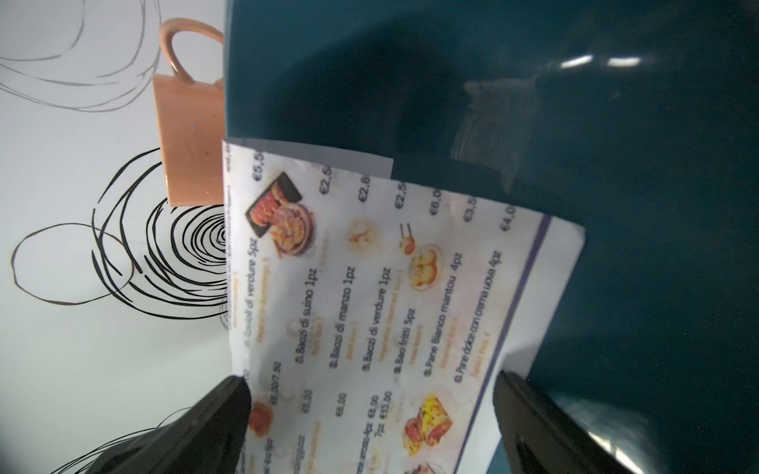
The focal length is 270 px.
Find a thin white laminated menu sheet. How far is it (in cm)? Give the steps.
Location: (393, 285)
Edge pixels: (229, 306), (526, 371)
Size in pixels = √((526 - 229)² + (371 - 306)²) = 304 px
Real size ≈ 9.8 cm
Distance = focal length × real size / size in pixels = 270 × 9.8 / 304 = 8.7 cm
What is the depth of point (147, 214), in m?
0.39
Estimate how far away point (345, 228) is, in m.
0.08
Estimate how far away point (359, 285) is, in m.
0.08
